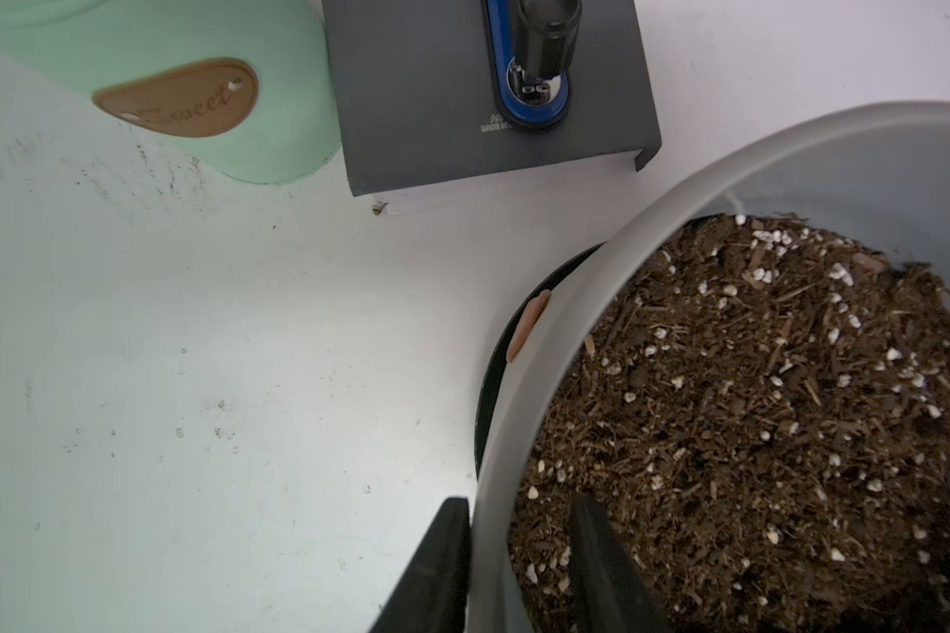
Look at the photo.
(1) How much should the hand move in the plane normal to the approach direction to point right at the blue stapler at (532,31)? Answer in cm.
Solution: Right: 0.3 centimetres, then up: 10.3 centimetres
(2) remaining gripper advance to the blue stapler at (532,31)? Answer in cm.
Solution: 13.3 centimetres
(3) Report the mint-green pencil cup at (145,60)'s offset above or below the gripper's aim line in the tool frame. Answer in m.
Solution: Up: 0.092 metres
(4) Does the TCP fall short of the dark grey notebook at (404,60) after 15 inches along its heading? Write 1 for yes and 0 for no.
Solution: 0
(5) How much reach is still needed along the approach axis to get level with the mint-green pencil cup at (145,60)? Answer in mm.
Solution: 98 millimetres
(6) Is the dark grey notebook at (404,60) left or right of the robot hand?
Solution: Left
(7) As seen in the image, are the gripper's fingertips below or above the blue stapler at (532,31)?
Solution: Below
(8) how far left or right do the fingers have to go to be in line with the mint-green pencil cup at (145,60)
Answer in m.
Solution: Left: 0.134 metres
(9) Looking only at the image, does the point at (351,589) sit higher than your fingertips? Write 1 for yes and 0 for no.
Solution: 0
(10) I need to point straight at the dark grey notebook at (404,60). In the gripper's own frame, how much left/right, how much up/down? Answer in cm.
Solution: Left: 6.5 centimetres, then up: 9.4 centimetres
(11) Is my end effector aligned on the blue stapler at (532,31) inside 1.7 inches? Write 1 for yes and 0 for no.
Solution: 0
